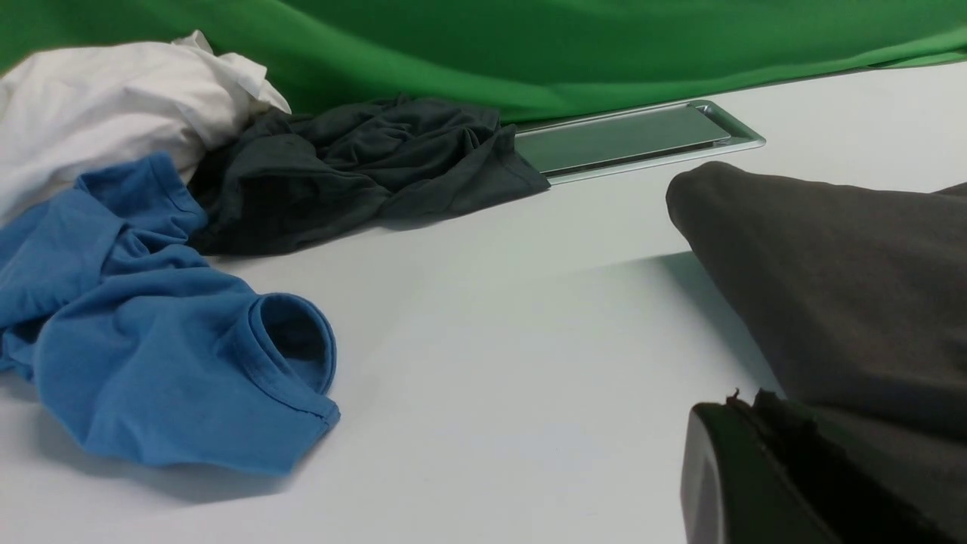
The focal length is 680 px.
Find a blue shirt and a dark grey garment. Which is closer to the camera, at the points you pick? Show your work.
Blue shirt: at (152, 347), depth ≈ 34.6 cm
Dark grey garment: at (363, 173), depth ≈ 51.0 cm
Depths: 34.6 < 51.0
Closer to the camera: blue shirt
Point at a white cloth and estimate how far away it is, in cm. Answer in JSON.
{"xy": [114, 106], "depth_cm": 46.4}
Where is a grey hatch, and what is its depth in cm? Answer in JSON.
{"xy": [627, 140], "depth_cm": 59.0}
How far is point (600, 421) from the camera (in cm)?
32.5
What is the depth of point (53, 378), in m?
0.346
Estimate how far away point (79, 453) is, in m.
0.350
